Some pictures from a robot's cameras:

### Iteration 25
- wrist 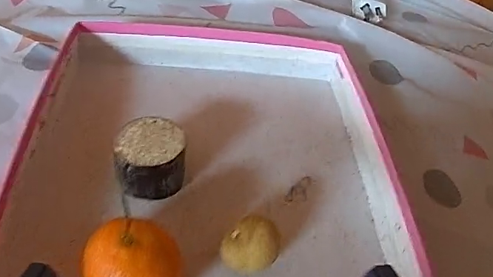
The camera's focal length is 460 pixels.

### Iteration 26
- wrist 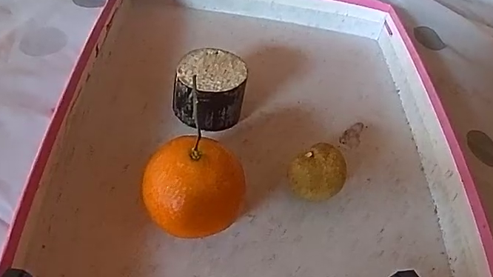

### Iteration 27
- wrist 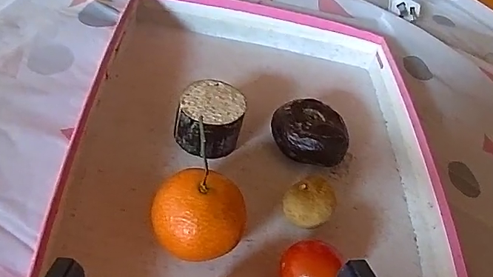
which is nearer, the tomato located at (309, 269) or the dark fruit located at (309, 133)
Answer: the tomato
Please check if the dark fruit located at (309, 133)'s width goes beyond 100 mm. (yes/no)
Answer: no
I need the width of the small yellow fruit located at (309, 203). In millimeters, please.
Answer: around 26 mm
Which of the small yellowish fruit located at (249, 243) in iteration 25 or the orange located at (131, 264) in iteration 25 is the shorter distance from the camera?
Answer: the orange
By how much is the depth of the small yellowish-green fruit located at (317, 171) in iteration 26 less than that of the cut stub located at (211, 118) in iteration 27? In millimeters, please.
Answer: 36 mm
